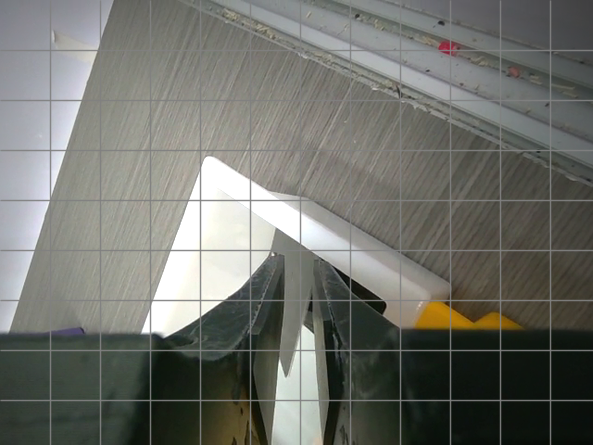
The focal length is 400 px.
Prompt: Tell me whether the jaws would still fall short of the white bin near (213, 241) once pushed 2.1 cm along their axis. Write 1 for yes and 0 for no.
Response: 1

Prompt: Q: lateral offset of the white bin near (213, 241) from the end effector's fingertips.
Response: Just about 4.2 cm to the left.

